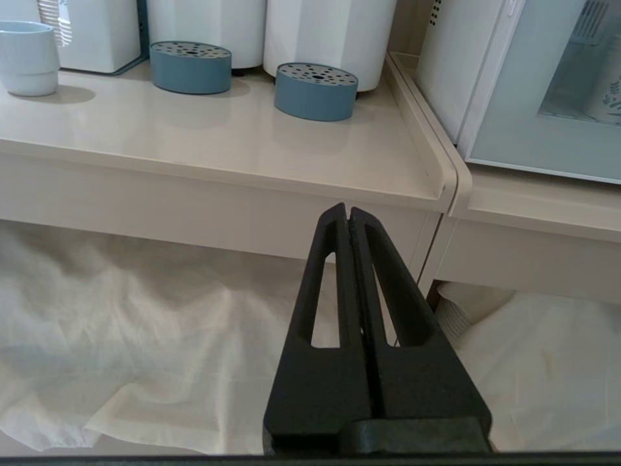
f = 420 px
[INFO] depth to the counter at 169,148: 17.8 in.
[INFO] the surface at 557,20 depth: 16.4 in.
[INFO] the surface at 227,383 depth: 27.5 in.
